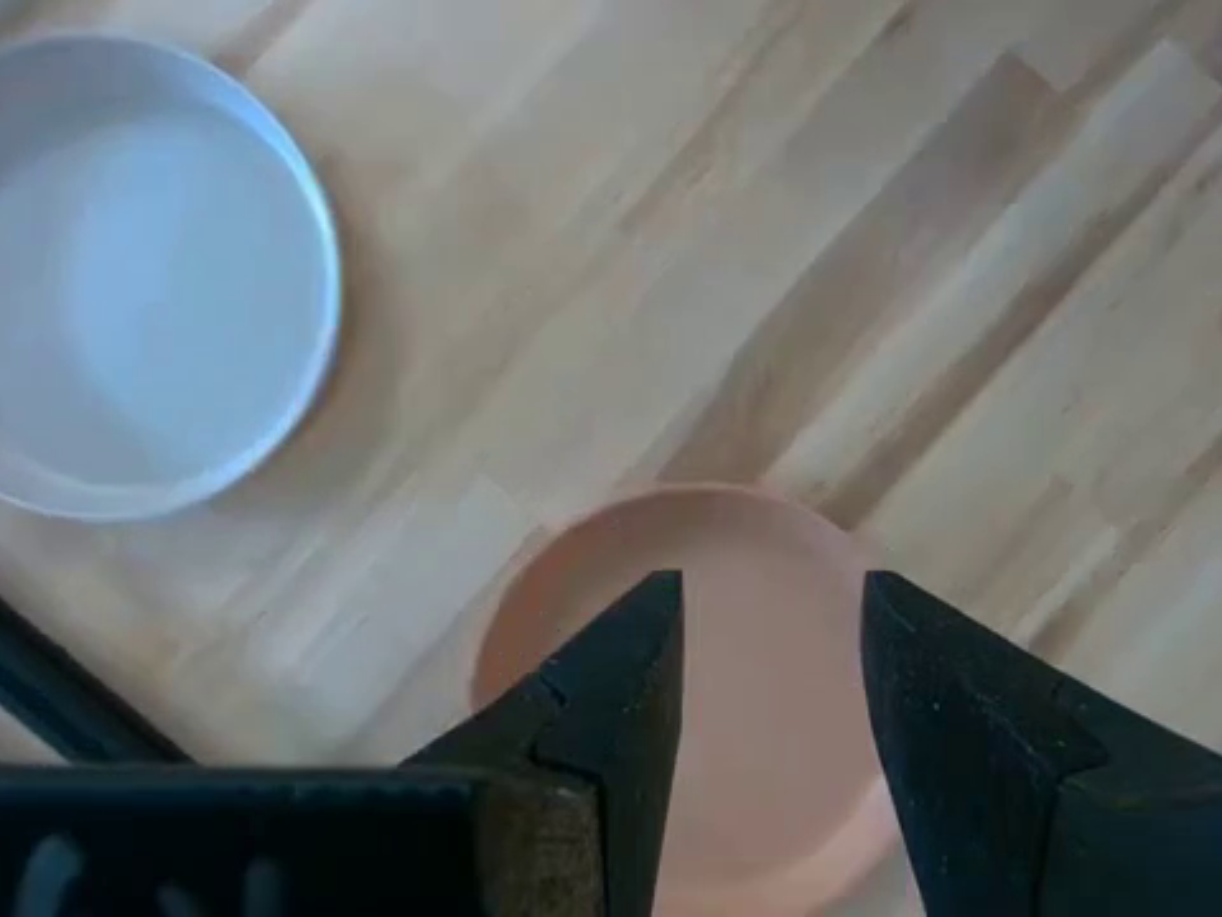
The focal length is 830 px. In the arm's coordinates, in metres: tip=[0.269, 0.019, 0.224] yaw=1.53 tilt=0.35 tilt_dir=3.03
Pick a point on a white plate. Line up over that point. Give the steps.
White plate: at (118, 258)
Spot straight below the gripper: (719, 510)
Gap right in the image ≈ -0.245 m
Gap up in the image ≈ 0.102 m
Image right, in the arm's axes = (cos(yaw), sin(yaw)) = (cos(1.53), sin(1.53)) = (0.041, 0.999)
Image up, in the arm's axes = (-sin(yaw), cos(yaw)) = (-0.999, 0.041)
Move = gap right × image right + gap up × image up = -0.245 × (0.041, 0.999) + 0.102 × (-0.999, 0.041) = (-0.112, -0.241) m
Goal = tip + move = (0.269, 0.019) + (-0.112, -0.241) = (0.157, -0.222) m
Length of the move = √((-0.112)² + (-0.241)²) = 0.266 m
Lined up before moving (within 0.02 m)? 0.266 ≥ 0.02, so no
